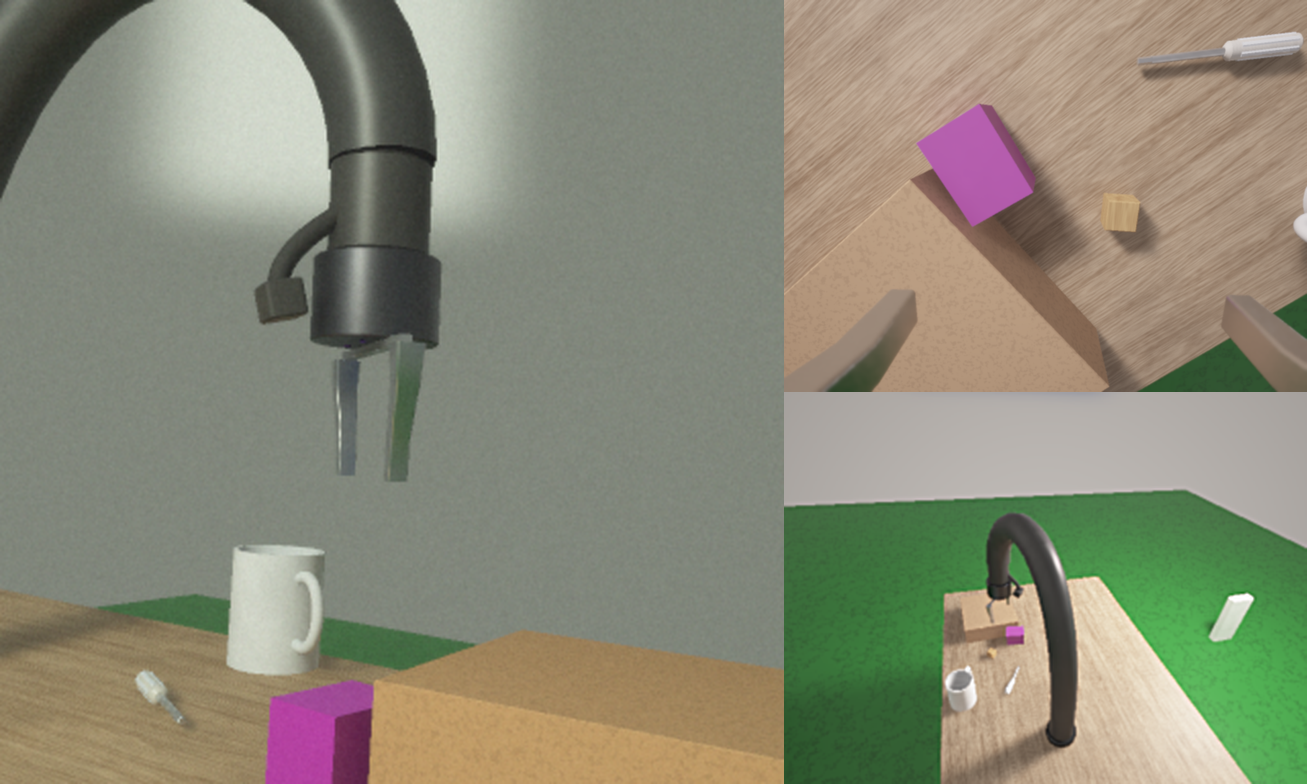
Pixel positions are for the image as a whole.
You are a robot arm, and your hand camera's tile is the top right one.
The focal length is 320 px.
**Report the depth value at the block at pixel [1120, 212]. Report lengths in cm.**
Roughly 25.1cm.

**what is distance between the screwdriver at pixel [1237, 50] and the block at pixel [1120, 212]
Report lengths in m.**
Best guess: 0.143m.

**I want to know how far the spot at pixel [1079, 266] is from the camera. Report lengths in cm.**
The depth is 29.0cm.

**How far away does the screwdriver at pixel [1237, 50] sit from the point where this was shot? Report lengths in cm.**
Depth: 23.1cm.

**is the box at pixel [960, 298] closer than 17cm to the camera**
No.

